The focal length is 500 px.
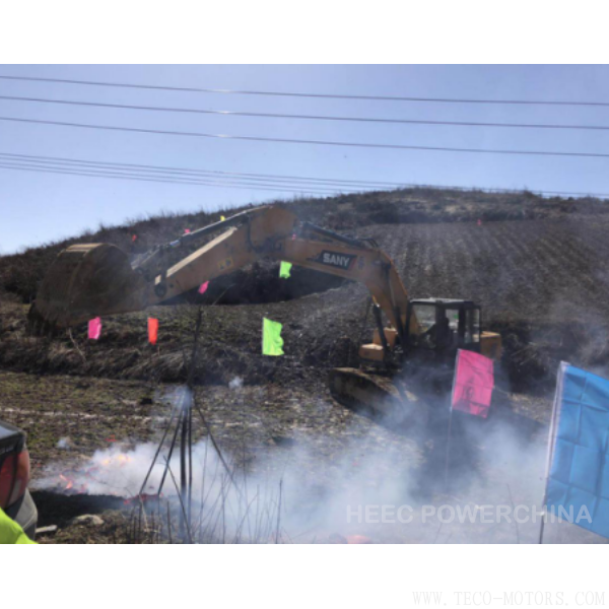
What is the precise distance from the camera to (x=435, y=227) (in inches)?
1059

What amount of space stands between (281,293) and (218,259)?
13.5 metres

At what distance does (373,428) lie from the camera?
8602mm

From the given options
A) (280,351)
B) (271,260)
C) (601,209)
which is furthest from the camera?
(601,209)

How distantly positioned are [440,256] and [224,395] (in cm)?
1328

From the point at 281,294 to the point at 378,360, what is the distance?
1090 cm

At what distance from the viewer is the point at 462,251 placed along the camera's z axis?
21.8 m

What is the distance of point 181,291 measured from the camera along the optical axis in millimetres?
6473

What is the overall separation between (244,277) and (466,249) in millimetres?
9752

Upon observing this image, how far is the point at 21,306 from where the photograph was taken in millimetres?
17406

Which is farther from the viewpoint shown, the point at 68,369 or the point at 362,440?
the point at 68,369

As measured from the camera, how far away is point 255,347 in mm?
13070

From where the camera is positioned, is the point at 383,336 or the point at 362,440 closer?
the point at 362,440

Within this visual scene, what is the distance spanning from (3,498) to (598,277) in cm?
1903

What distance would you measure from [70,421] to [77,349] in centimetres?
533

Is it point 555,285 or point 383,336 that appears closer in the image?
point 383,336

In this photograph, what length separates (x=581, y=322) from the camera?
1369 centimetres

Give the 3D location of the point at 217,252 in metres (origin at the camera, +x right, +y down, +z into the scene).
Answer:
(-1.21, -0.73, 7.04)

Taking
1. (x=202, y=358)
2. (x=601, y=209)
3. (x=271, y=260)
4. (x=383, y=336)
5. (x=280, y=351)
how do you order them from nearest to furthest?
1. (x=280, y=351)
2. (x=383, y=336)
3. (x=202, y=358)
4. (x=271, y=260)
5. (x=601, y=209)

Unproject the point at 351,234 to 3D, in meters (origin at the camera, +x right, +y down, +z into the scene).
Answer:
(2.27, -3.34, 24.25)

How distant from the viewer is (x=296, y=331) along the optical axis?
45.7ft

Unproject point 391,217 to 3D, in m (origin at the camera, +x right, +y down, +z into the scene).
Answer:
(5.09, -5.09, 29.56)

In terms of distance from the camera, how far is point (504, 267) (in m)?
19.2
